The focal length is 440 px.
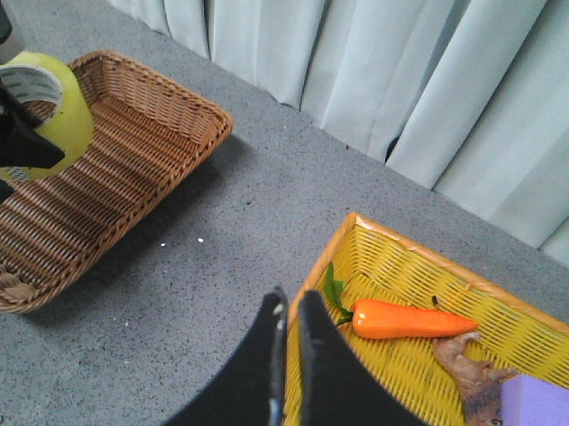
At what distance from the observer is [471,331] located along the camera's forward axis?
18.93 inches

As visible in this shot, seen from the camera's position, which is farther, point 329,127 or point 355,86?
point 329,127

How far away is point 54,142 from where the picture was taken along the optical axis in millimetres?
378

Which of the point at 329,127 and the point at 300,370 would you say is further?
the point at 329,127

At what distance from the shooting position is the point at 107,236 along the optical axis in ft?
1.471

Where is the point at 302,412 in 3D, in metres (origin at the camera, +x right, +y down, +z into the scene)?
(0.003, 0.029, 0.065)

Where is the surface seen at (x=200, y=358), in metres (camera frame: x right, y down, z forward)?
(-0.086, 0.149, 0.461)

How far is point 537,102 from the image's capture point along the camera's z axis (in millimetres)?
489

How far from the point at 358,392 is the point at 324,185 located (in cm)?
55.5

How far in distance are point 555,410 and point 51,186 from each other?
582mm

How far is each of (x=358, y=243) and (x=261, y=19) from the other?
1.095 ft

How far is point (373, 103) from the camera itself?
57.2cm

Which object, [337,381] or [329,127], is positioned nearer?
[337,381]

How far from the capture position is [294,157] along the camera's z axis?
0.642 metres

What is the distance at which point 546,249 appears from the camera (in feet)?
1.991

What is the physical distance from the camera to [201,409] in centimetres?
6.7

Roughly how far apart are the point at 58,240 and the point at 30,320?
0.088 m

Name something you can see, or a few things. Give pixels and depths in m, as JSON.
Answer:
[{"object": "yellow basket", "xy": [393, 267], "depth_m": 0.510}, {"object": "tape", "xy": [66, 109], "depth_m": 0.377}]
